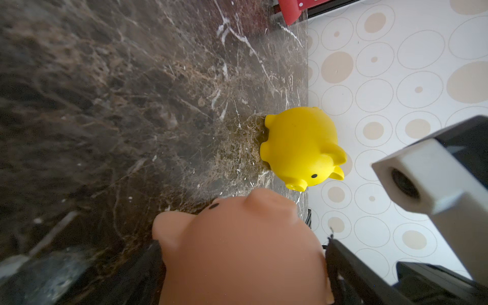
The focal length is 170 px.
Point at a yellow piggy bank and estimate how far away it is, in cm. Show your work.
Position in the image: (304, 155)
Edges: (289, 109), (312, 185)
Size in pixels = √((312 - 289)² + (185 - 109)²) = 79 px
Physical size ≈ 10.7 cm
Depth = focal length · physical size / size in pixels = 170 · 10.7 / 79 = 23.0 cm
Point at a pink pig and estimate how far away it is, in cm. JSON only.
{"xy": [243, 253], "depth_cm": 7.8}
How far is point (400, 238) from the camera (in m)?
0.577
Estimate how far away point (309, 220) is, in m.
0.668
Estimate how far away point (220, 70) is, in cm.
17.4
